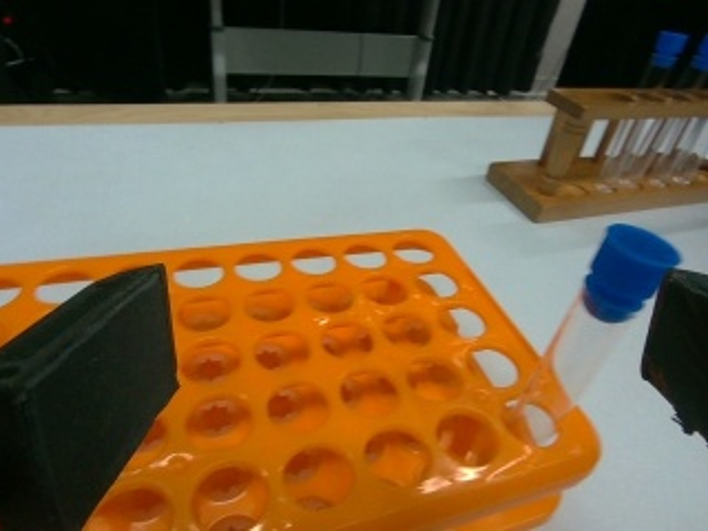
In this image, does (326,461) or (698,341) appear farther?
(326,461)

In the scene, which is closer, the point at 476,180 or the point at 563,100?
the point at 563,100

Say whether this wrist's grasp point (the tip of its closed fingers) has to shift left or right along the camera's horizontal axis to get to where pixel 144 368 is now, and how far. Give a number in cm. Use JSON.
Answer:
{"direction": "left", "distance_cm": 4.4}

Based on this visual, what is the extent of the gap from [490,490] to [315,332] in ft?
0.238

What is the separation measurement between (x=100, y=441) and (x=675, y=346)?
0.089 m

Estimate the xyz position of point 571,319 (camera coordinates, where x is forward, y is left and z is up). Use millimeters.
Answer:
(123, -56, -14)

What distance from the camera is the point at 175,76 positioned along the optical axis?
2.061 metres

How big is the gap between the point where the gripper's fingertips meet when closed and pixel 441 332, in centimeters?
6.5

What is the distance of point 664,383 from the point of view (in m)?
0.082

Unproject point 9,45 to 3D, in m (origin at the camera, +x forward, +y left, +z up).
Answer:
(1.521, 1.081, 0.693)

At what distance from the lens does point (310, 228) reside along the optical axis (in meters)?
0.303

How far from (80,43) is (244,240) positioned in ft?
5.755

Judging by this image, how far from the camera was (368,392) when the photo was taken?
15.2 centimetres

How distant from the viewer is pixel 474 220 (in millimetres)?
336

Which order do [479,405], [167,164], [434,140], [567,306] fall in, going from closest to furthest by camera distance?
[479,405]
[567,306]
[167,164]
[434,140]

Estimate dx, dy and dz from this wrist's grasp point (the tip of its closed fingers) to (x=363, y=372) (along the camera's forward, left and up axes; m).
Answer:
(0.042, 0.008, -0.027)

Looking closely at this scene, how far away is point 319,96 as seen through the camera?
7.350 feet

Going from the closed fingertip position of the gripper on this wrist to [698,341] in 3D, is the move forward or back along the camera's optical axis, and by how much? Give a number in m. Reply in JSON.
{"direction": "back", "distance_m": 0.039}

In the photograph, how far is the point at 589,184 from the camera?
0.370 meters

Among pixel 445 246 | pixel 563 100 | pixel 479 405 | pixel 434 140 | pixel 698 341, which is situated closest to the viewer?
pixel 698 341

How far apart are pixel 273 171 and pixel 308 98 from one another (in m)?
1.996

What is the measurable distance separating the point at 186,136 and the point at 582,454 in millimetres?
354

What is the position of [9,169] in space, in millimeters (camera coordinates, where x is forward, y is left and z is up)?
(316, 225, 63)

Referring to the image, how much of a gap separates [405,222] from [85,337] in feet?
0.896

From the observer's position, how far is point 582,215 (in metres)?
0.356

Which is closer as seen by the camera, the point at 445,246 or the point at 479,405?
the point at 479,405

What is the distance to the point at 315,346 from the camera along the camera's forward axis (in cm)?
16.0
